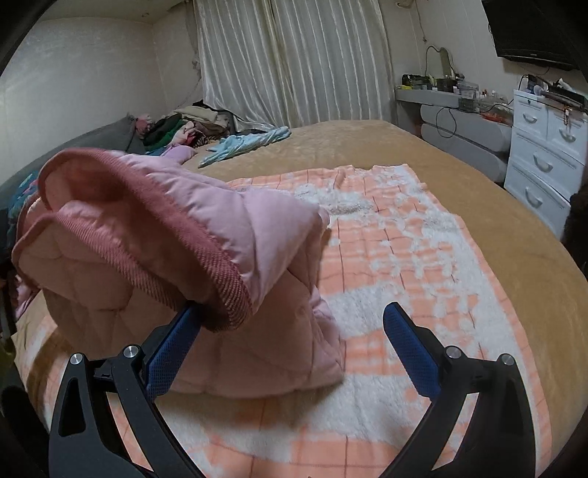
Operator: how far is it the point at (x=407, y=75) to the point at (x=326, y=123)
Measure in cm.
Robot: about 170.3 cm
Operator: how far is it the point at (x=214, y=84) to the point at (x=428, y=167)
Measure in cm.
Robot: about 263.9 cm
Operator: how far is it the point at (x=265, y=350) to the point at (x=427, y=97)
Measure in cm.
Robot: about 228.8 cm
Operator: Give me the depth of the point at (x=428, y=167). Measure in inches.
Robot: about 21.6 in
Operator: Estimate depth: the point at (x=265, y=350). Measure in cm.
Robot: about 14.9 cm
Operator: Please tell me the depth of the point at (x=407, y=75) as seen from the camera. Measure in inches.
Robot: about 74.4 in
